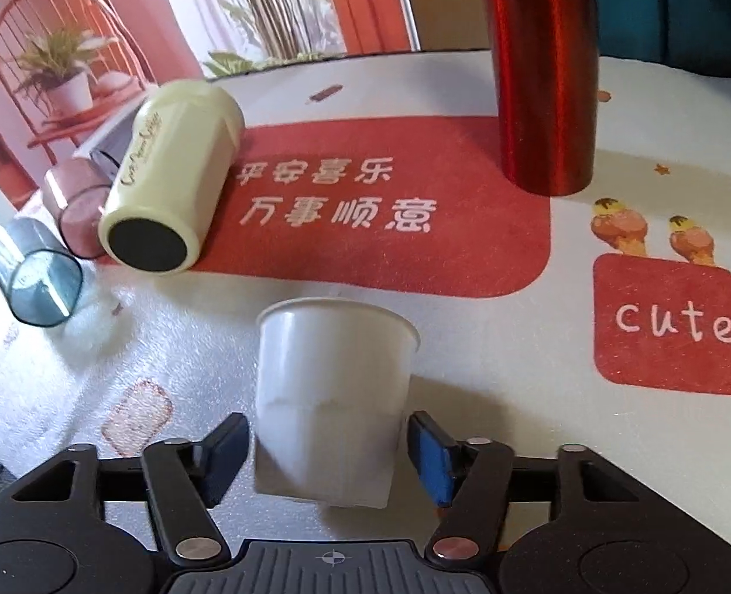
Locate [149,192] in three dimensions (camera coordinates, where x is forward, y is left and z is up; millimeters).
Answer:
(228, 124, 62)

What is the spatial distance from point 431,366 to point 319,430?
0.087 metres

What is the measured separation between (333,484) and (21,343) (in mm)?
315

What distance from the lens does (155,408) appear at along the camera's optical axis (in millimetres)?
212

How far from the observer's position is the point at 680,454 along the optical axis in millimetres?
138

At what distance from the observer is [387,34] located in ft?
2.000

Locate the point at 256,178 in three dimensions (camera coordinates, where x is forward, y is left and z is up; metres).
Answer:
(0.324, 0.083, 0.092)

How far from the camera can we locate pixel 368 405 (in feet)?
0.400

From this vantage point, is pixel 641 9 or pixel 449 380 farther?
pixel 641 9

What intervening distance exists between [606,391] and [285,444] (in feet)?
0.444

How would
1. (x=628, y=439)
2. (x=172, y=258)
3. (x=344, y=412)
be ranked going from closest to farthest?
(x=344, y=412), (x=628, y=439), (x=172, y=258)

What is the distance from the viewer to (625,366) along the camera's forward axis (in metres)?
0.170

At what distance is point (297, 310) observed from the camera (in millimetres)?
125

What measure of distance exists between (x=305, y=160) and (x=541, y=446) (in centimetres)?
26.0

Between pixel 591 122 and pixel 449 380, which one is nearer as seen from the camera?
pixel 449 380

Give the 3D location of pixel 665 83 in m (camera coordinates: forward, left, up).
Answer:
(0.303, -0.286, 0.202)

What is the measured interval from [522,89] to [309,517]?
23.2 cm

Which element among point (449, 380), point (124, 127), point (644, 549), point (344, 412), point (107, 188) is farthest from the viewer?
point (124, 127)

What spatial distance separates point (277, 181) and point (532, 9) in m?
0.216

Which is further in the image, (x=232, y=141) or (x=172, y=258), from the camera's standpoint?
(x=232, y=141)

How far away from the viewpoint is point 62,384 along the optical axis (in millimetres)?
238

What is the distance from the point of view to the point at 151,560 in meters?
0.048

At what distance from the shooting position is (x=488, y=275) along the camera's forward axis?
219 mm
